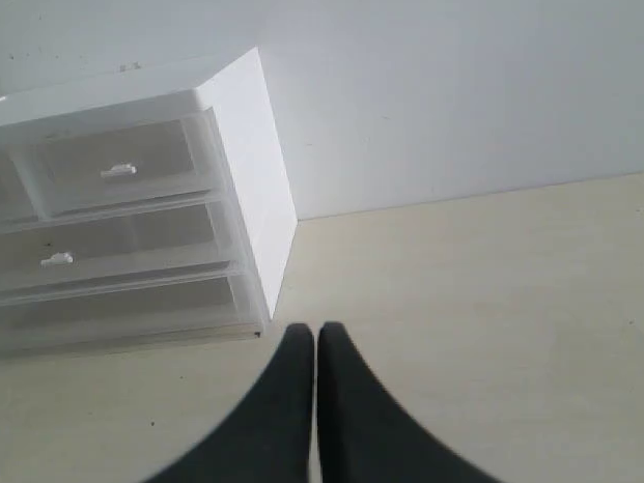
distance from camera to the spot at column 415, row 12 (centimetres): 56.7
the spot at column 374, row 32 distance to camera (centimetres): 58.1
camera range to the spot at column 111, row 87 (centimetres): 50.7
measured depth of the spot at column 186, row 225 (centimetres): 46.4
